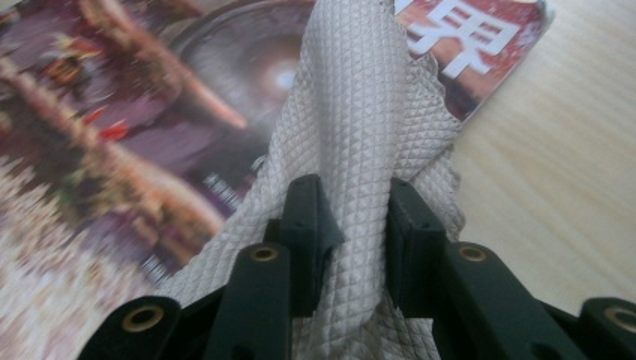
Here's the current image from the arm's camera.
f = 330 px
From the lens, point (530,269) is about 0.12m away.
Of point (381,342) and point (27,224), the one nearer the lens is point (381,342).
In the real scene, point (381,342) and point (516,306) are separated by 0.04m, point to point.
Point (516,306) has a depth from the camera of 0.05m.
Straight-line distance, point (27,224) to point (305,153): 0.10m.
Point (305,153) has a depth from the camera of 0.10m.
